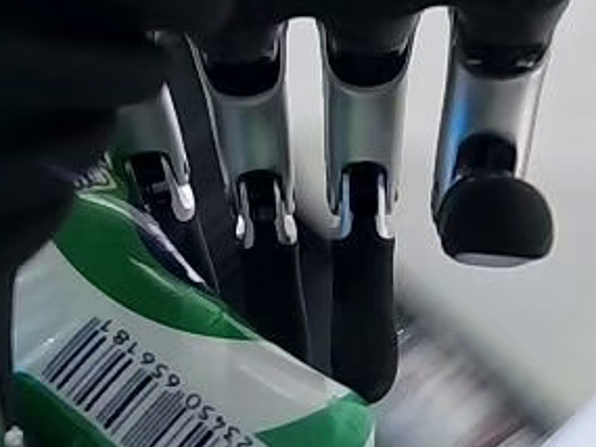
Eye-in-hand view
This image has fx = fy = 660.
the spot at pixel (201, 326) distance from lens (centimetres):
11.0
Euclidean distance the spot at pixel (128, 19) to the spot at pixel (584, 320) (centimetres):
64.8
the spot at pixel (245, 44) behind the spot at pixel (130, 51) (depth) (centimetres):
5.4
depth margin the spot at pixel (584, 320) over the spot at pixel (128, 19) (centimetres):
56.7
